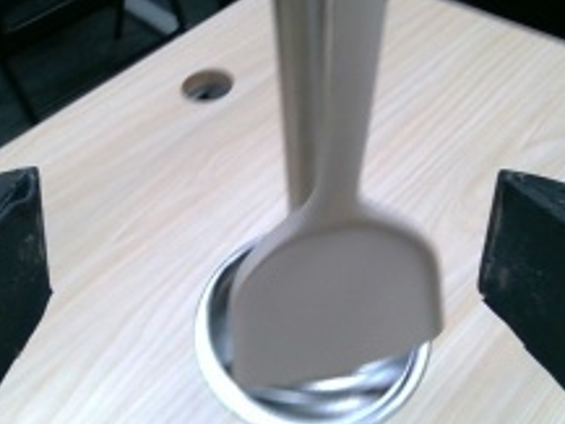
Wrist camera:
**Question:** closest to cam between the surface at <152, 157> and the surface at <22, 399>?
**Answer:** Closer: the surface at <22, 399>

**Question:** i need the depth for the surface at <193, 136>
Use inches.
**Answer:** It's roughly 19.2 inches from the lens.

**Question:** depth from camera for the surface at <24, 381>
Use inches.
**Answer:** 13.9 inches or so.

**Question:** I want to know how far the surface at <22, 399> is from the surface at <24, 381>. Use inches.
**Answer:** Approximately 0.5 inches.

**Question:** What's the distance from my viewpoint to the surface at <548, 386> in inches?
**Answer:** It's about 13.5 inches away.

